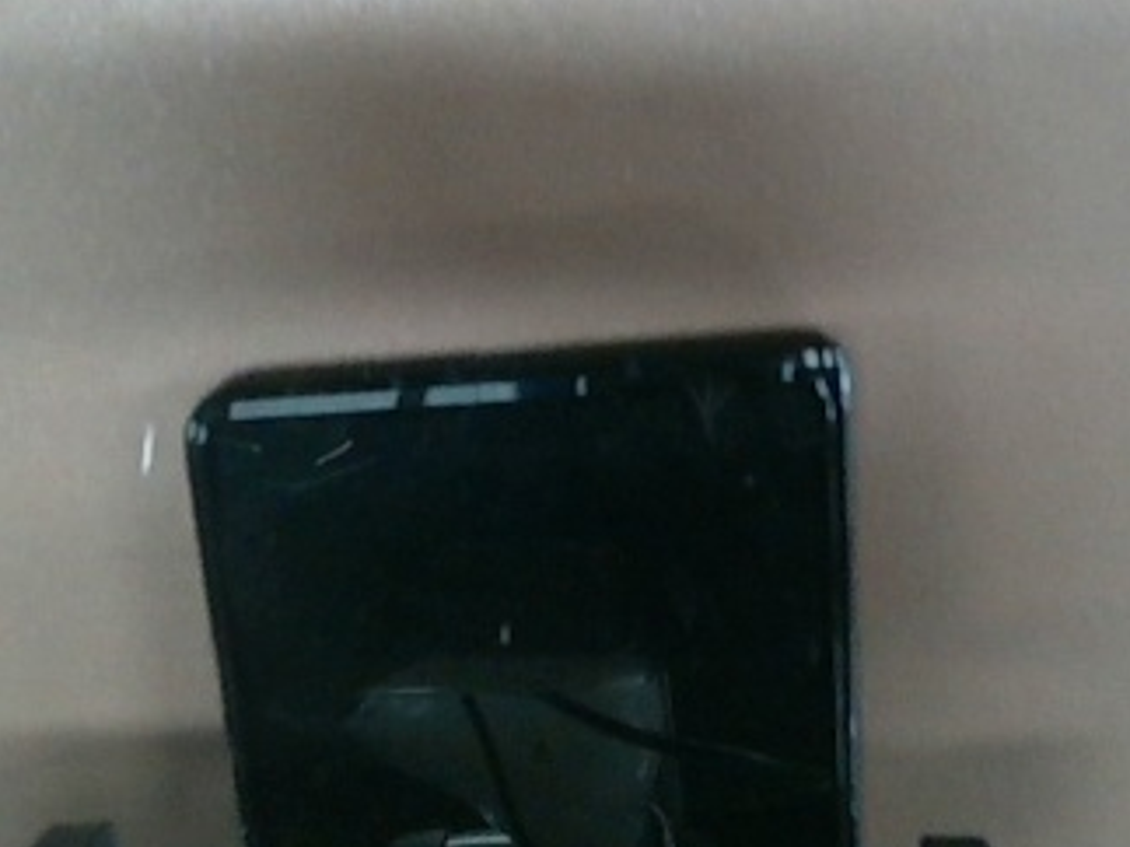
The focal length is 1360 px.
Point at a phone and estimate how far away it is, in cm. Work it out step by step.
Pixel: (530, 596)
Opposite edges: (236, 783), (852, 769)
Apparent size = √((852 − 236)² + (783 − 769)²) = 616 px
Actual size ≈ 6.9 cm
Depth = focal length × actual size / apparent size = 1360 × 6.9 / 616 = 15.2 cm
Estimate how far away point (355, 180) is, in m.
0.144
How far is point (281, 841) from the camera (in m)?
0.152
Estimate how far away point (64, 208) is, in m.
0.143
